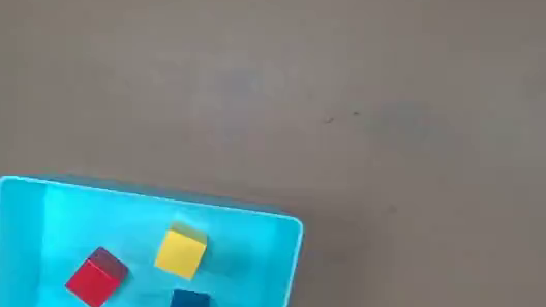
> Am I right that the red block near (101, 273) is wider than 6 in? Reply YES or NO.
NO.
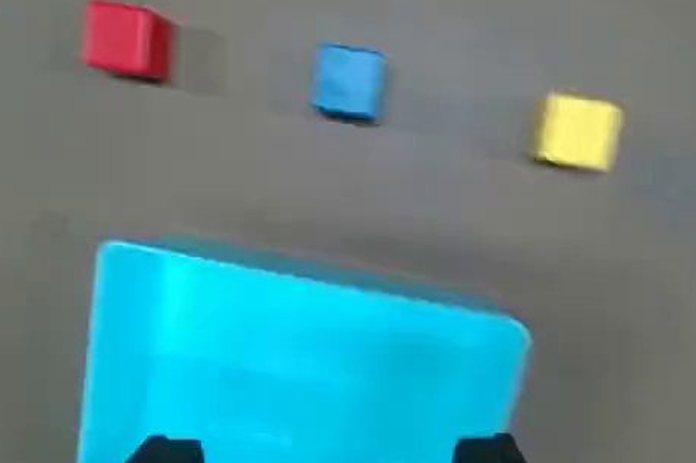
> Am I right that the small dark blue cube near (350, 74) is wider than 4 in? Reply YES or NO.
NO.
